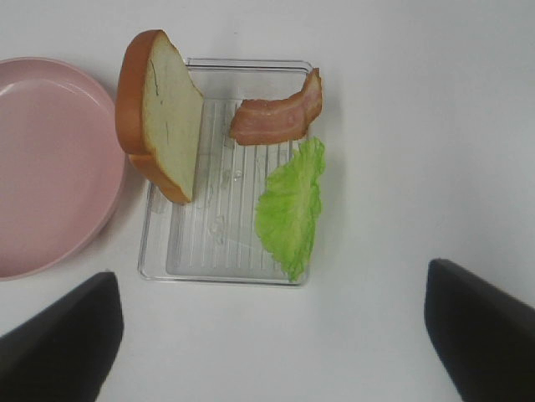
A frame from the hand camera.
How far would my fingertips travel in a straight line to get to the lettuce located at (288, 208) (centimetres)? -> roughly 24.0 centimetres
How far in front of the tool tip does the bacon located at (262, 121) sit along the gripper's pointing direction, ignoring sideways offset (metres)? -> roughly 0.293 metres
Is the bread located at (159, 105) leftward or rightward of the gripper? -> left
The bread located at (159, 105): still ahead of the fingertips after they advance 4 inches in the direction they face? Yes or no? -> yes
